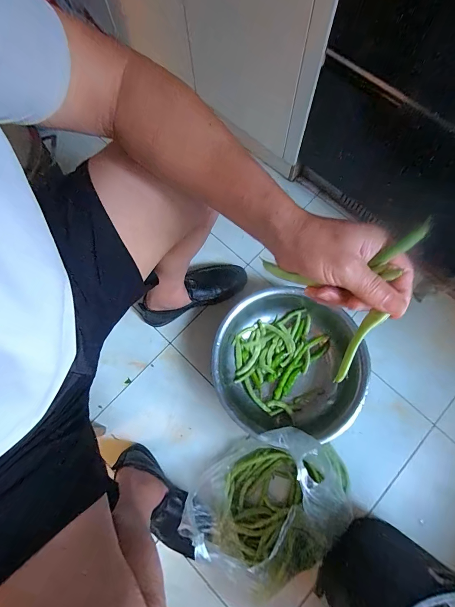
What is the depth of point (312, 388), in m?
0.651
